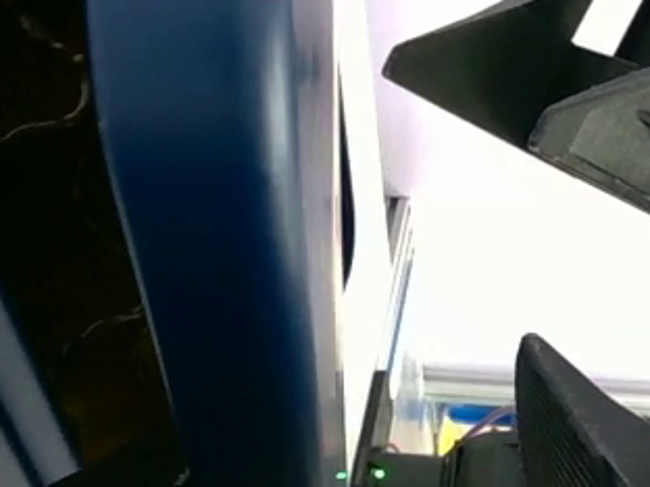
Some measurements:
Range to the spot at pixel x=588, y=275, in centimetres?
88.3 centimetres.
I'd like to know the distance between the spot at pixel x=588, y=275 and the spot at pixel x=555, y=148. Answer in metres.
0.698 metres.
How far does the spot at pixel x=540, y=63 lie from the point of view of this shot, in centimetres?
33.1 centimetres.
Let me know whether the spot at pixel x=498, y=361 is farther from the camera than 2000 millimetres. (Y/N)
N.
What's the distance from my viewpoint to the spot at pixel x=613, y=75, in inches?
12.4 inches.
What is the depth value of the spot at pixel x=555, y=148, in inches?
8.9 inches.
